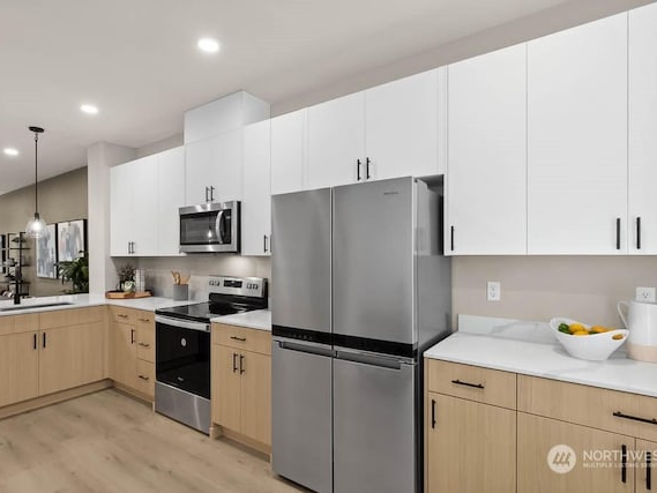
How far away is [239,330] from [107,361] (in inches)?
83.0

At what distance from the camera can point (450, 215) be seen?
2.09 meters

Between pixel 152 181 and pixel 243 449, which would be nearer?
pixel 243 449

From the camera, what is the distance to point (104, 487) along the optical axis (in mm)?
2235

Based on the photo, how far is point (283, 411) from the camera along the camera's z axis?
2285 mm

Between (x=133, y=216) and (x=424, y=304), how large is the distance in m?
3.48

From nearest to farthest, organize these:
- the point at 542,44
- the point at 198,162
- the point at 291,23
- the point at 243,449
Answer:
the point at 542,44, the point at 291,23, the point at 243,449, the point at 198,162

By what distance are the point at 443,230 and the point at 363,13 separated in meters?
1.32

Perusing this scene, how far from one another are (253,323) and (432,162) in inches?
61.6

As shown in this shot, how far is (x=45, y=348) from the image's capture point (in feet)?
11.1

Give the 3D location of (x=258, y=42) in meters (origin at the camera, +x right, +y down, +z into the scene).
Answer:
(-0.46, -1.33, 2.42)

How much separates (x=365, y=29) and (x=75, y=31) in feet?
5.81

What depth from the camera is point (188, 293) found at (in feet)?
13.1

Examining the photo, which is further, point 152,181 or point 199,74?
point 152,181

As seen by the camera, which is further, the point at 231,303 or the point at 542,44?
the point at 231,303

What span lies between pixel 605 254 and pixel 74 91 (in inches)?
152

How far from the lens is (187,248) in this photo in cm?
343

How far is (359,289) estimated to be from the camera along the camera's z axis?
1990 mm

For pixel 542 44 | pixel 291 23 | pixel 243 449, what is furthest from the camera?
pixel 243 449

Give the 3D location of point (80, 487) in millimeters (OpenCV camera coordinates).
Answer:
(-1509, 1467, 2238)

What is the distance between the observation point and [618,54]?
5.53 ft

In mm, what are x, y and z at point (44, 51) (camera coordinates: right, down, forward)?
(-1892, -1298, 2446)

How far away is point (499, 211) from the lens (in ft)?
6.43
